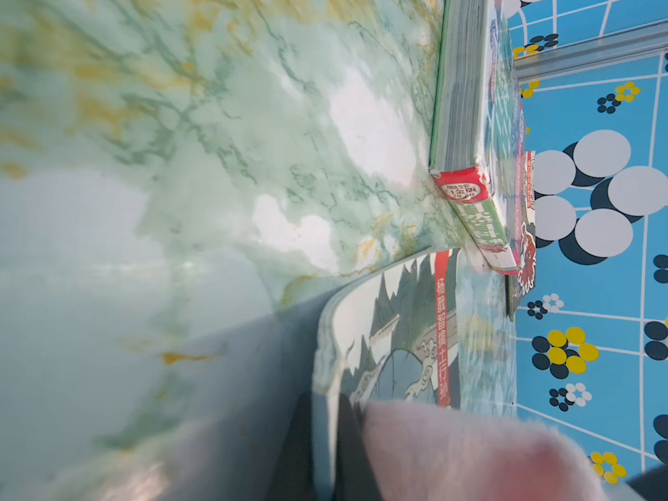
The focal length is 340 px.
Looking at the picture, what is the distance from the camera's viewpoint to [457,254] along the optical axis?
0.251 metres

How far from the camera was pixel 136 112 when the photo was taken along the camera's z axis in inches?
2.37

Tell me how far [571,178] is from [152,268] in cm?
75.0

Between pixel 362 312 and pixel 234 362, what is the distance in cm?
5.3

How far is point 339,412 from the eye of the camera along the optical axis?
0.087m

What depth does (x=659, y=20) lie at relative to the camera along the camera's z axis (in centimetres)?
52.8

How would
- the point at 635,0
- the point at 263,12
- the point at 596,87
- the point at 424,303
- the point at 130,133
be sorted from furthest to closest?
the point at 596,87 → the point at 635,0 → the point at 424,303 → the point at 263,12 → the point at 130,133

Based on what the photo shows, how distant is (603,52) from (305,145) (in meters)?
0.732

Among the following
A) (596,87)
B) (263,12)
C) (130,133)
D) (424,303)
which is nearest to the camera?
(130,133)

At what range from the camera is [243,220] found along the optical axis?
3.31 inches

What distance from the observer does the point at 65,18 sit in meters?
0.050

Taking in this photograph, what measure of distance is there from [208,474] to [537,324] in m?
0.720

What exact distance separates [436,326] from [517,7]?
0.528 m

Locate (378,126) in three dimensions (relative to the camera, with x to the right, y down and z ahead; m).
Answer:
(0.020, -0.053, 0.150)

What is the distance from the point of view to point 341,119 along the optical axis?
0.123 metres

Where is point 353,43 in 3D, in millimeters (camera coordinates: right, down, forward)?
(8, -77, 129)

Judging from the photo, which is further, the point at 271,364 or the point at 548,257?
the point at 548,257

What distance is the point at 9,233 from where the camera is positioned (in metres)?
0.047

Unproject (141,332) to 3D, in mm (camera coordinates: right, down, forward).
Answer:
(-37, 14, 64)

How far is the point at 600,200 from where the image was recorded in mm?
615

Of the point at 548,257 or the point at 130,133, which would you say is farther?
the point at 548,257

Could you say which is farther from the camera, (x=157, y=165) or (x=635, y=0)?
(x=635, y=0)

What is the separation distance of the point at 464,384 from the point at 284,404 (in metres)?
0.238
